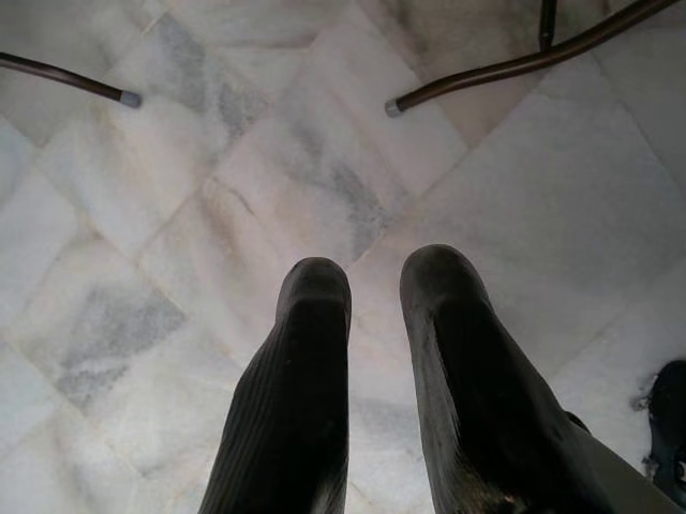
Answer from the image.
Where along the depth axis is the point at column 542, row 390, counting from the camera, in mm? 76 mm
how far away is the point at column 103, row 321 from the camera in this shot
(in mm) 754 mm
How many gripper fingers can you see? There are two gripper fingers in view.
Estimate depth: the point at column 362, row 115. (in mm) 707 mm
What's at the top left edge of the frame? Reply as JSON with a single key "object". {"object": "thin brown leg with a grey tip, likely from a piece of furniture"}
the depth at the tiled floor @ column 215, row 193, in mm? 736 mm
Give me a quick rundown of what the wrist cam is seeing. The camera looks down at a pale, marble-like floor with grey and brownish veining. Two dark gripper fingers reach in from the bottom, and thin brown legs with grey tips come in at the top left and top right. Something black is partly visible at the lower right edge.
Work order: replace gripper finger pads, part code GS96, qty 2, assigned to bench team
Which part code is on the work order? The part code is GS96.
